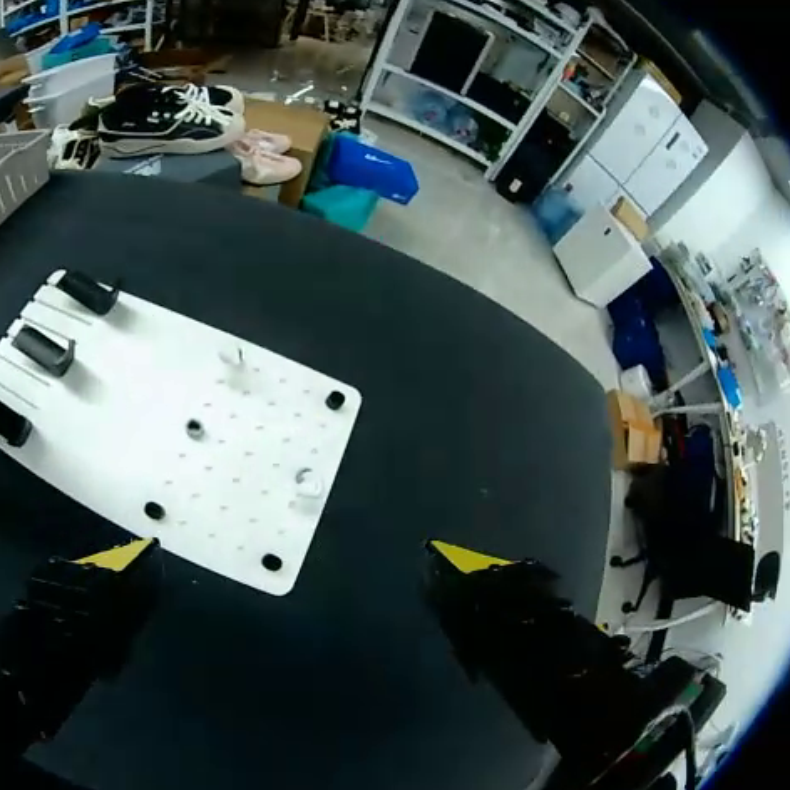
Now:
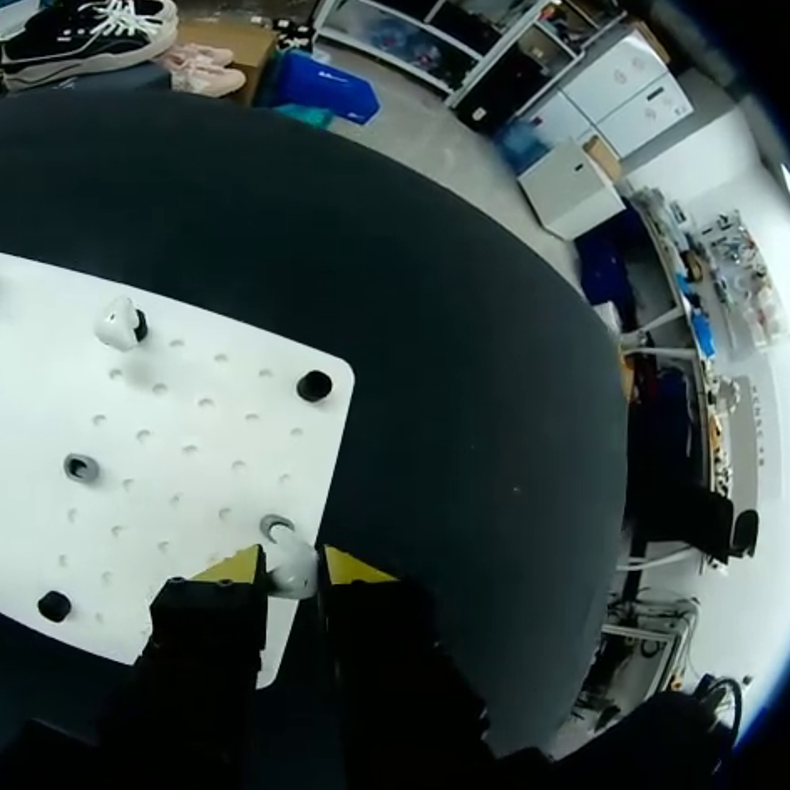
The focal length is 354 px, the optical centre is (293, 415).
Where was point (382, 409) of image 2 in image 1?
[379, 421]
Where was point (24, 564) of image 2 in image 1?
[138, 483]
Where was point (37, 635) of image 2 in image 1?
[126, 532]
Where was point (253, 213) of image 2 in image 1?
[305, 296]
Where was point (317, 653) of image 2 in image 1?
[323, 578]
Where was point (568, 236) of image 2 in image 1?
[600, 303]
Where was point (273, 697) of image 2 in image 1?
[288, 610]
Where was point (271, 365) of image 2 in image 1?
[311, 387]
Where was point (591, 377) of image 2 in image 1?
[570, 418]
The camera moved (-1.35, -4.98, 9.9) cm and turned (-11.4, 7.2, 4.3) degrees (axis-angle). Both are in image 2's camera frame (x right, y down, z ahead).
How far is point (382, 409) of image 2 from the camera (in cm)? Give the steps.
Same point in image 1: (379, 421)
Lens distortion: small
Corrected for the turn = (379, 421) rotated by (11.4, -7.2, -4.3) degrees = (332, 346)
Shift in y = 346 - 409 = -63 px
Pixels from centre = 346 - 415 = -69 px
Depth = (focal length · move down - pixels from centre · move ahead) / shift = (354 · (-4.98) - (-69) · 9.9) / (-63) = (-1762.92 - (-683.1)) / (-63) = -1079.82 / (-63) = 17.1 cm
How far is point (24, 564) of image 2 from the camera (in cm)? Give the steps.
Same point in image 1: (138, 483)
Lens distortion: too large to triangulate
Depth ≈ 10.6 cm
